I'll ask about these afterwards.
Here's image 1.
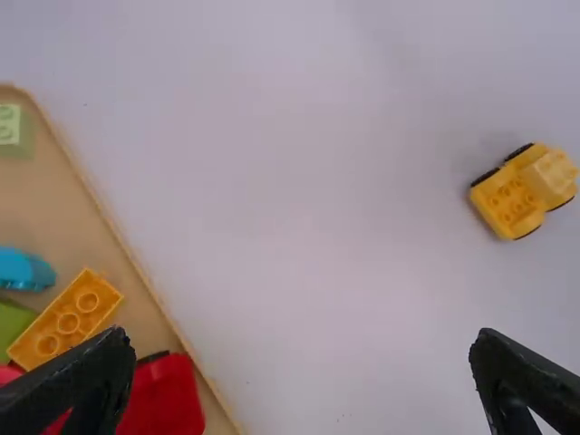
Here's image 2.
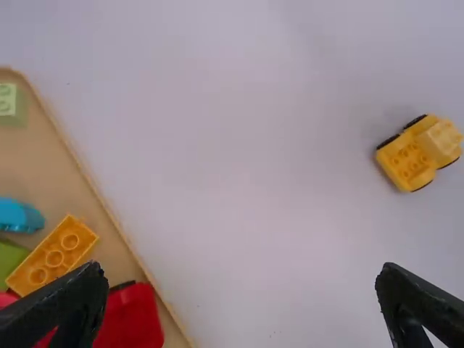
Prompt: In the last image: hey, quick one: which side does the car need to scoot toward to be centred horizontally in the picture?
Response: Left.

